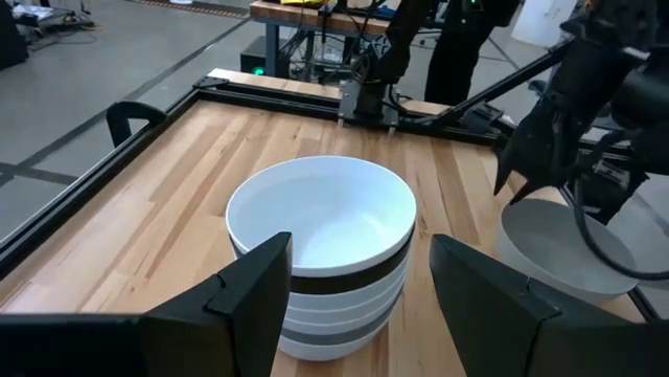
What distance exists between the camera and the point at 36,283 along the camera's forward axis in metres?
0.357

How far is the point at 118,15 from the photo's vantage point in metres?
4.354

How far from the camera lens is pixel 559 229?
0.499m

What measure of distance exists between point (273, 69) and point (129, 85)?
1596 millimetres

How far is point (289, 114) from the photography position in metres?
0.742

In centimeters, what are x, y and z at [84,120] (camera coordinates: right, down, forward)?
(-173.3, -48.3, 229.8)

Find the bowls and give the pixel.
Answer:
(321,226)

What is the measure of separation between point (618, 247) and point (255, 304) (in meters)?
0.524

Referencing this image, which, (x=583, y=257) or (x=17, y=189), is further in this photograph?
(x=17, y=189)

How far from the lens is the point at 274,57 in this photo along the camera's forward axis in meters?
1.962

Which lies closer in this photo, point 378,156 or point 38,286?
point 38,286

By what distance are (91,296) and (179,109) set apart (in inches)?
16.72

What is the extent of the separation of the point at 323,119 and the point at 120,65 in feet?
10.661

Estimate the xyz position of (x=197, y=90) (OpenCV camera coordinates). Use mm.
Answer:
(-306, -221, 739)

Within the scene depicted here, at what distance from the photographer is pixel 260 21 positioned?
167.1 cm

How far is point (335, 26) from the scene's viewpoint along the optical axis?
1.641 metres

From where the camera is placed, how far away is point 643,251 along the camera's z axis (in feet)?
6.343

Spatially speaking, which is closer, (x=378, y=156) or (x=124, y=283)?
(x=124, y=283)
